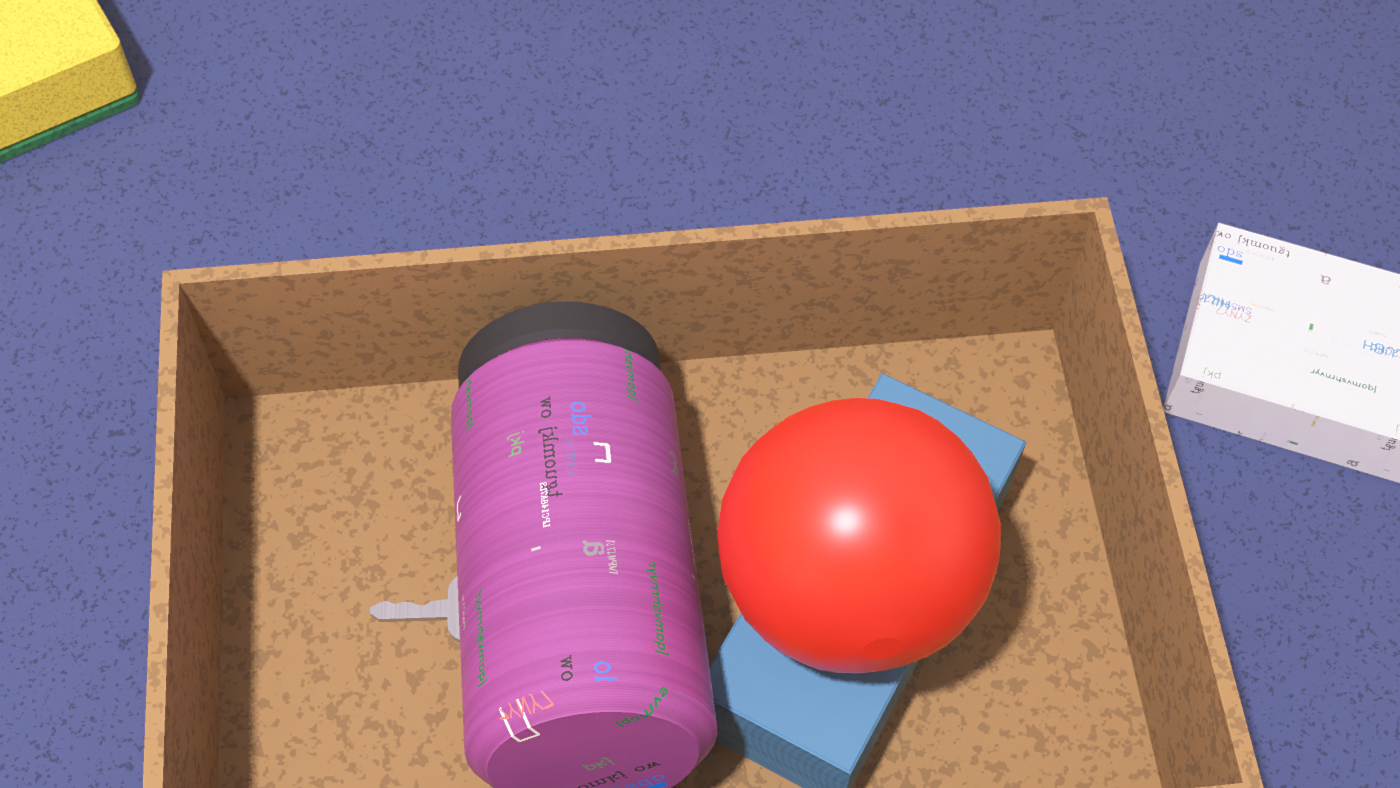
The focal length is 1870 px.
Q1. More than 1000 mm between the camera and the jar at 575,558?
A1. no

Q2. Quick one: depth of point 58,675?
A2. 595 mm

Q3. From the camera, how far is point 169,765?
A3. 511 mm

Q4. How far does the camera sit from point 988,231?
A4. 604 mm

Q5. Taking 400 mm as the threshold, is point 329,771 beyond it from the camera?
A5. yes

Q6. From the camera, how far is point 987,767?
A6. 583 mm

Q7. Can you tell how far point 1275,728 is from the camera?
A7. 595 mm

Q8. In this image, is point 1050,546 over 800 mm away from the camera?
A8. no

